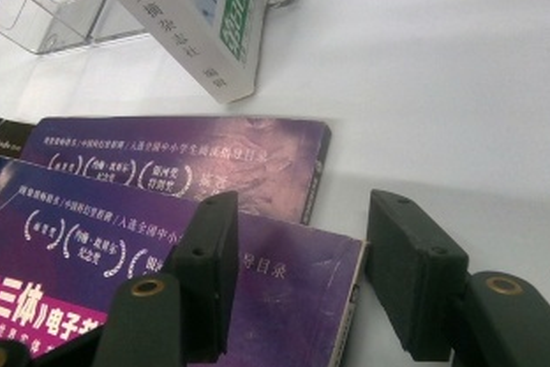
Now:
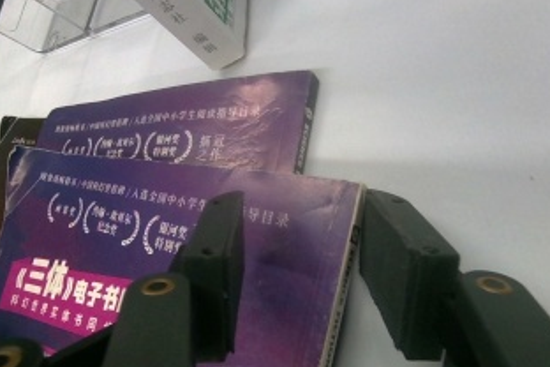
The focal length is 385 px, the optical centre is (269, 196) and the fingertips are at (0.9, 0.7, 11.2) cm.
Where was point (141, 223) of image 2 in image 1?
[127, 254]
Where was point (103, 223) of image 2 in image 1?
[85, 249]
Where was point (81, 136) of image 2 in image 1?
[71, 152]
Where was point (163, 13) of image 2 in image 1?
[175, 45]
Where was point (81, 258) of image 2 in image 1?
[58, 284]
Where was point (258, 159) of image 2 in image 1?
[260, 206]
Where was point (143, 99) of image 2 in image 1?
[142, 124]
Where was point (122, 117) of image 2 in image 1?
[118, 139]
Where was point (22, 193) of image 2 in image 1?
out of view
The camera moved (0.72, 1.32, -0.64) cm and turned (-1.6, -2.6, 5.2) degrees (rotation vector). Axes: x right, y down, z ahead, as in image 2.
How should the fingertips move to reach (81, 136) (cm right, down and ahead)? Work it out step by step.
In image 1: (71, 152)
Lens distortion: small
Corrected for the turn = (71, 152) rotated by (1.6, 2.6, -5.2) degrees = (88, 159)
Shift in y = 159 - 136 = 23 px
Pixels from centre = 159 - 196 = -37 px
Depth = (focal length · move down - pixels from centre · move ahead) / shift = (385 · 1.32 - (-37) · (-0.64)) / 23 = (508.2 - 23.68) / 23 = 484.52 / 23 = 21.1 cm
Right of the camera = (x - centre x) · depth / focal length = (81 - 269) · 21.1 / 385 = -10.3 cm
Down from the camera = (y - centre y) · depth / focal length = (136 - 196) · 21.1 / 385 = -3.3 cm
Offset = (right, down, depth) - fingertips = (-10.3, -3.3, 21.1) - (0.9, 0.7, 11.2) = (-11.2, -4.0, 9.9) cm
Would closing now pinch that exact spot? no
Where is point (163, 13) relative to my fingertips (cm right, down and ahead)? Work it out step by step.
In image 1: (175, 45)
Lens distortion: small
Corrected for the turn = (175, 45) rotated by (1.6, 2.6, -5.2) degrees = (179, 43)
Shift in y = 43 - 13 = 30 px
Pixels from centre = 43 - 196 = -153 px
Depth = (focal length · move down - pixels from centre · move ahead) / shift = (385 · 1.32 - (-153) · (-0.64)) / 30 = (508.2 - 97.92) / 30 = 410.28 / 30 = 13.7 cm
Right of the camera = (x - centre x) · depth / focal length = (163 - 269) · 13.7 / 385 = -3.8 cm
Down from the camera = (y - centre y) · depth / focal length = (13 - 196) · 13.7 / 385 = -6.5 cm
Offset = (right, down, depth) - fingertips = (-3.8, -6.5, 13.7) - (0.9, 0.7, 11.2) = (-4.7, -7.2, 2.5) cm
Would closing now pinch that exact spot? no
